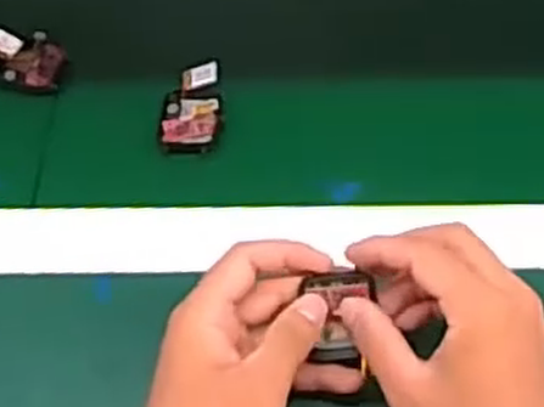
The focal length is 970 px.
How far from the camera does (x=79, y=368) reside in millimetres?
509

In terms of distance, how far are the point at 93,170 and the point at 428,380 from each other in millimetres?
256

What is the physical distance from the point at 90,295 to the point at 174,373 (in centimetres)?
11.1

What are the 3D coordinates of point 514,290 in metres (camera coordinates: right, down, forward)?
(0.105, 0.038, 0.412)

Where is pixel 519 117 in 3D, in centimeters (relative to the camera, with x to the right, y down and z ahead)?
(16.2, -5.7, 62.5)

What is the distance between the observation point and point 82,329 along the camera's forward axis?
0.519 meters

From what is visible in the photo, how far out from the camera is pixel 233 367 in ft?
1.393

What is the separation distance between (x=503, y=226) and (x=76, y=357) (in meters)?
0.247

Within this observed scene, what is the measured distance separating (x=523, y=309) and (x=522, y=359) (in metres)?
0.021

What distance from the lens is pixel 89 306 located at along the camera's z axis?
20.62 inches

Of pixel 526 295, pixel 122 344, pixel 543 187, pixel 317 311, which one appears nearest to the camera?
pixel 526 295

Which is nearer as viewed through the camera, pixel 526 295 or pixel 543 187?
pixel 526 295

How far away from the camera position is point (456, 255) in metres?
0.428

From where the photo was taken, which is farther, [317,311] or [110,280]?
[110,280]

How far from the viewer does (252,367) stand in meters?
0.426

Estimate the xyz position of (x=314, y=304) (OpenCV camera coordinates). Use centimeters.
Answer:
(2.0, 4.8, 45.6)

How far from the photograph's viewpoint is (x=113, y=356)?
510mm

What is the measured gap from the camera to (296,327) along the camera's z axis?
44.4cm

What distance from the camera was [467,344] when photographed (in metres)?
0.407

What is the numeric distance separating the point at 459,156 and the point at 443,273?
0.765ft

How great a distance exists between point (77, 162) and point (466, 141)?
251 millimetres

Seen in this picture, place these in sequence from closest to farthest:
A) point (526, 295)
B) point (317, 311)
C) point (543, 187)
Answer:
point (526, 295)
point (317, 311)
point (543, 187)

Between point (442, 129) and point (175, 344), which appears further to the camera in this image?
point (442, 129)
